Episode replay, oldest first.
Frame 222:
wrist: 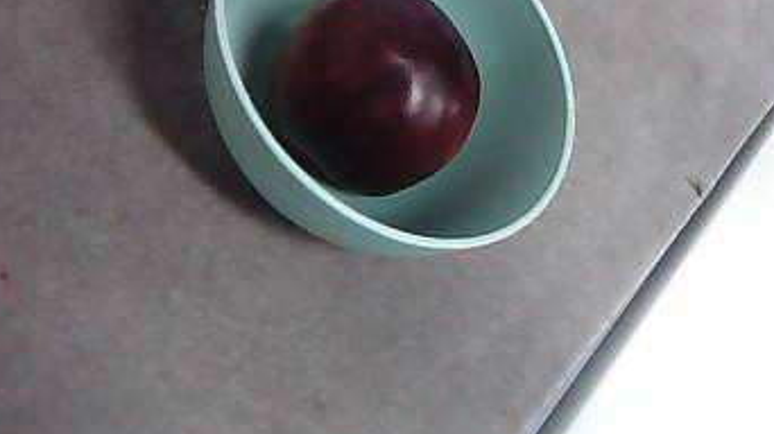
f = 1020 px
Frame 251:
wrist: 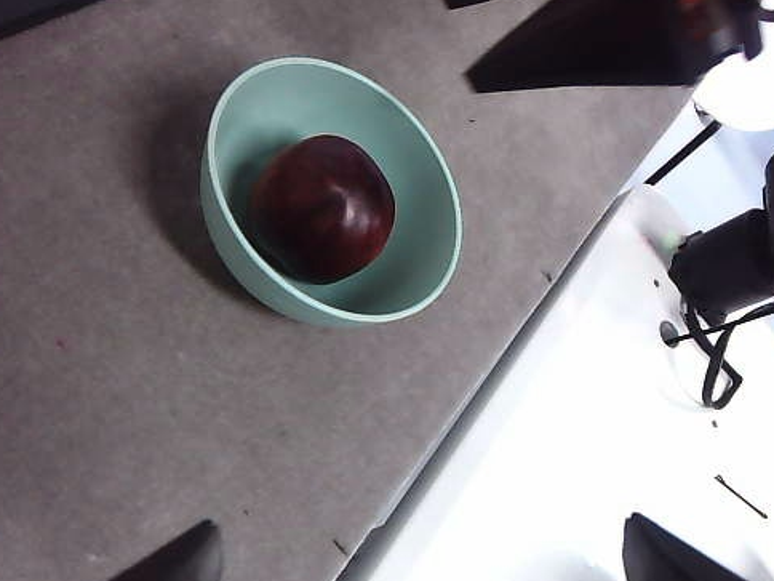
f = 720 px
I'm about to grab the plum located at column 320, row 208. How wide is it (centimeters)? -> A grasp on the plum located at column 320, row 208 requires a jaw opening of about 5.8cm.
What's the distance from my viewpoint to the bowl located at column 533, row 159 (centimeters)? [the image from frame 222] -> From where the picture was taken, the bowl located at column 533, row 159 is about 33.3cm away.
